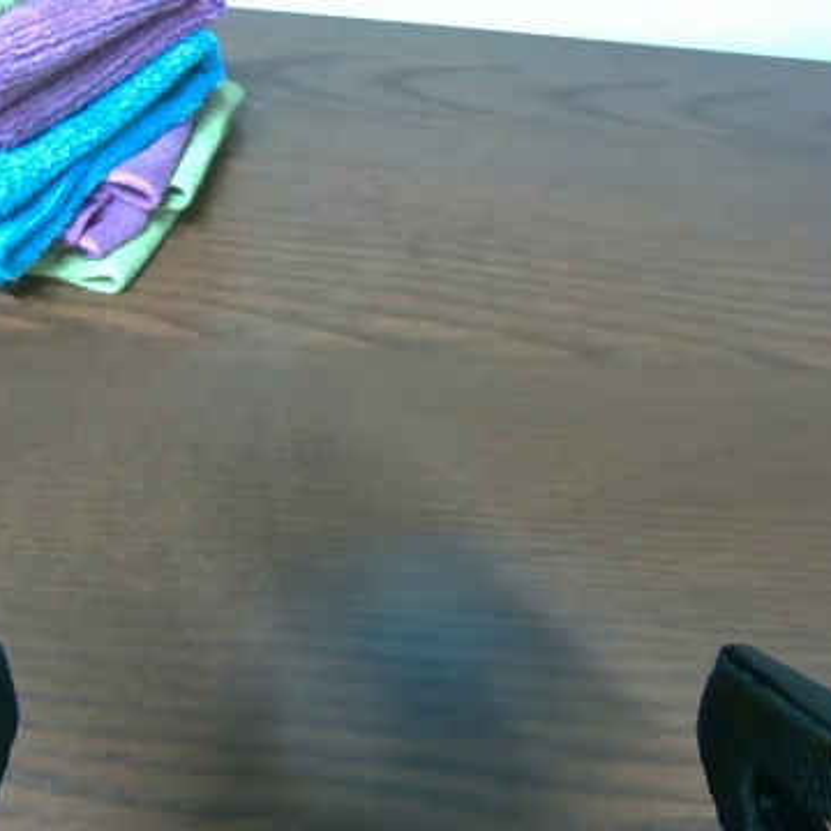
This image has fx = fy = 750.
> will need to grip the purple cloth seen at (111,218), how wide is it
2.2 cm.
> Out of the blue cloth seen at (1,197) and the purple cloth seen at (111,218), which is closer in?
The blue cloth.
